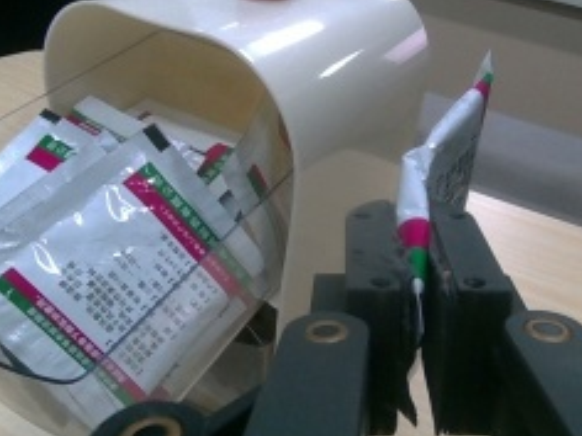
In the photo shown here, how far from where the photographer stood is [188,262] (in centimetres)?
19.3

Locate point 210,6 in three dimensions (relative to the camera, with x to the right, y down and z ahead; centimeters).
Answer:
(-3.2, -8.6, 21.9)

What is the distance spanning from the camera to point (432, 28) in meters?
1.560

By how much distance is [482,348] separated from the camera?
7.5cm

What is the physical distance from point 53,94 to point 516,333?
234mm

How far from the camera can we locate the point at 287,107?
0.186 m

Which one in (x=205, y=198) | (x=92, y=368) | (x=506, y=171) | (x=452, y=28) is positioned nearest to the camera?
(x=92, y=368)

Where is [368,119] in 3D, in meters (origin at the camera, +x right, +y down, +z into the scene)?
(0.036, -0.045, 0.241)

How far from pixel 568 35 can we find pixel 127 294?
154.2cm

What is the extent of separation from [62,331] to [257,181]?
81mm

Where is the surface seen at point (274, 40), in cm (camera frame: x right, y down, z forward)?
(-0.5, -6.6, 19.8)

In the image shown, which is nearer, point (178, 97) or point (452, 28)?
point (178, 97)

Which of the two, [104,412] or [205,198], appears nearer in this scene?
[104,412]

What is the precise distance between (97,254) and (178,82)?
144 mm

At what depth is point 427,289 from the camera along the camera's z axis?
0.088m

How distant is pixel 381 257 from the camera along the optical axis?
0.285 feet

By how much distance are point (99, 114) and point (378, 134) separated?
13.0 centimetres

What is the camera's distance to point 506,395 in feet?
0.233

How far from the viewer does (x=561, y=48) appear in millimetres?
1406

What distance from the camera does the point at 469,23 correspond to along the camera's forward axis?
149.9 cm

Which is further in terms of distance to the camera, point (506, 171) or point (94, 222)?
point (506, 171)

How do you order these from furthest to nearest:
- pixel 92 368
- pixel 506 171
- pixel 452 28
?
pixel 506 171 > pixel 452 28 > pixel 92 368

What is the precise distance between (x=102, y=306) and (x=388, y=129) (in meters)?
0.160
